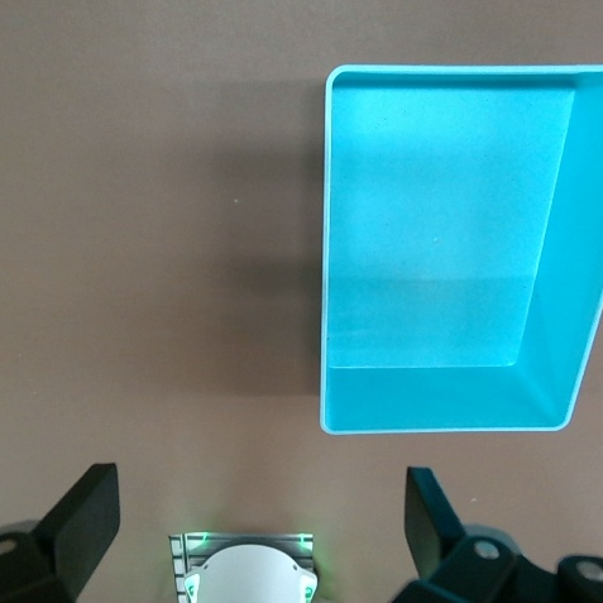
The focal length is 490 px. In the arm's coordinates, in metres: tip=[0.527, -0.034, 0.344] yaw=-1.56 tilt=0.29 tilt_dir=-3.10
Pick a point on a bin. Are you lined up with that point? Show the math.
Bin: at (599, 249)
Where the gripper would land: (280, 223)
Offset right in the picture ≈ 0.270 m
Offset up in the picture ≈ -0.005 m
Picture right, in the arm's axes = (cos(yaw), sin(yaw)) = (cos(-1.56), sin(-1.56)) = (0.011, -1.000)
Picture up, in the arm's axes = (-sin(yaw), cos(yaw)) = (1.000, 0.011)
Move = offset right × picture right + offset up × picture up = 0.270 × (0.011, -1.000) + (-0.005) × (1.000, 0.011) = (-0.002, -0.270) m
Goal = tip + move = (0.527, -0.034) + (-0.002, -0.270) = (0.525, -0.304) m
Length of the move = √((-0.002)² + (-0.270)²) = 0.270 m
Lined up (within 0.02 m)? 0.270 ≥ 0.02, so no
